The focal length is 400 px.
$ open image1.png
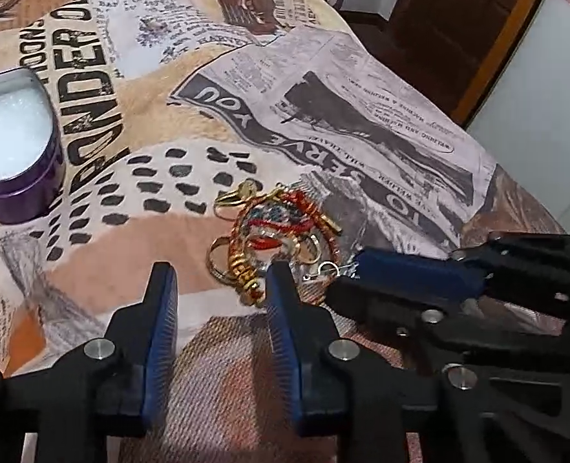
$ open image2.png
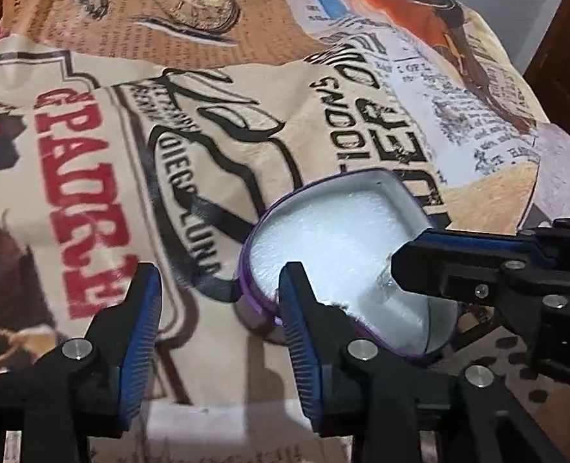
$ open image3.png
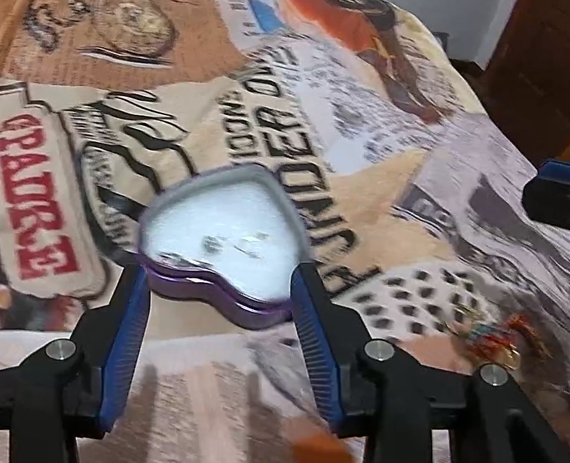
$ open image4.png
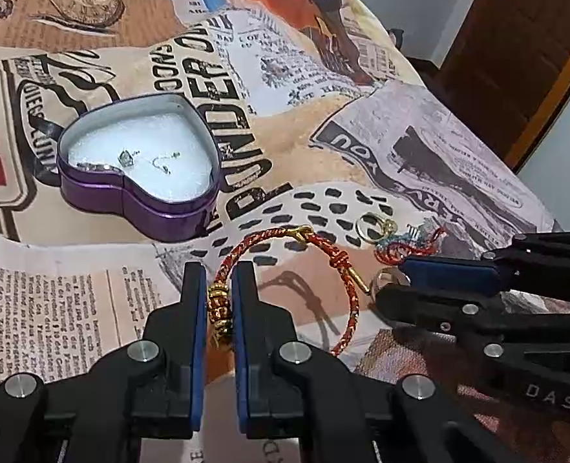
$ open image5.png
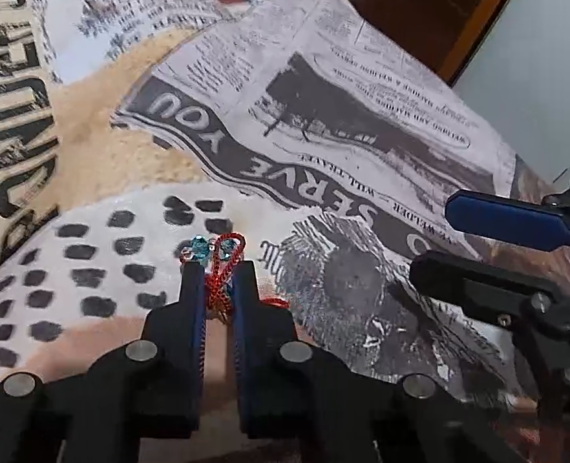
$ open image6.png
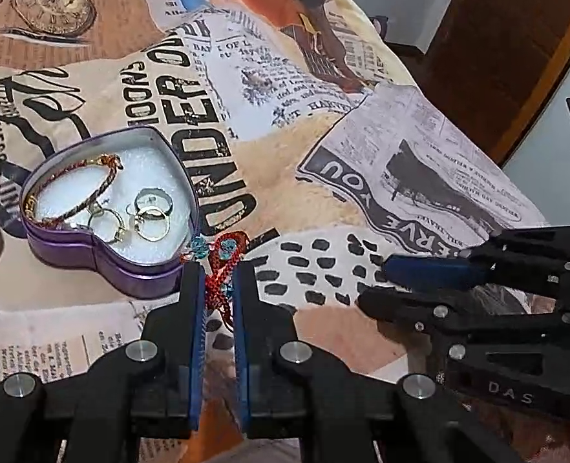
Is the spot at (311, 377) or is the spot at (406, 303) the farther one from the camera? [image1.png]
The spot at (406, 303)
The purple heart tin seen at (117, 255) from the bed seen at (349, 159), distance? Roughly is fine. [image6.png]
0.18m
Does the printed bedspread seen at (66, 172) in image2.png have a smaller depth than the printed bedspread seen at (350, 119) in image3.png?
Yep
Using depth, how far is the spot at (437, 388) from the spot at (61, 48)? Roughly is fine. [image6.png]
0.50m
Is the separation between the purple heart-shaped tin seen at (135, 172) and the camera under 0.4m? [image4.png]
Yep
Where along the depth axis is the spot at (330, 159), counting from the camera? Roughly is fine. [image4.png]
0.26m
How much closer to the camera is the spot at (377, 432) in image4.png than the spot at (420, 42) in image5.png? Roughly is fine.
1.69m
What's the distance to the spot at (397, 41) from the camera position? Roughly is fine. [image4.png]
1.56m
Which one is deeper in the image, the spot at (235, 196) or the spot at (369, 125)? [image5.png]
The spot at (369, 125)
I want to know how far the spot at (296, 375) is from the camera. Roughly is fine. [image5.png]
0.08m
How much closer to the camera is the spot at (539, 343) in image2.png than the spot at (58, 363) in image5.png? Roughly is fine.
0.03m
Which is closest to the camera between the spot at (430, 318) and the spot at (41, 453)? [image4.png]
The spot at (41, 453)
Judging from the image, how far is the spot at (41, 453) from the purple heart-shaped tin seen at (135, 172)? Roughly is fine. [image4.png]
0.18m
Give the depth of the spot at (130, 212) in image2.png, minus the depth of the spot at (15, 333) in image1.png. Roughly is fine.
0.05m
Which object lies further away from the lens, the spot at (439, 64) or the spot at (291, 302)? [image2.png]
The spot at (439, 64)
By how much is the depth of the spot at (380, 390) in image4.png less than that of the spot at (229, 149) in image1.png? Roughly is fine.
0.13m
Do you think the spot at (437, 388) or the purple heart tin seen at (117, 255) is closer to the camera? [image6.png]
The spot at (437, 388)
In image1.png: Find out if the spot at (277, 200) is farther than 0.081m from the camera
Yep
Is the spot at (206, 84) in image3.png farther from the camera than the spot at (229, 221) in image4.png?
Yep
